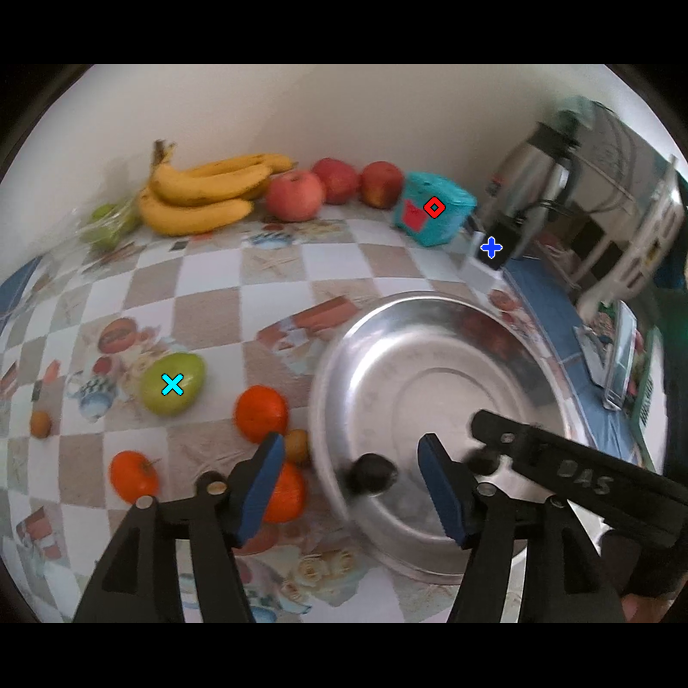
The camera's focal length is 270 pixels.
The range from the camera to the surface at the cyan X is 143 mm.
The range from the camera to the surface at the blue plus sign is 262 mm.
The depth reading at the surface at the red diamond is 269 mm.
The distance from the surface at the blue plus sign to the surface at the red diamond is 85 mm.
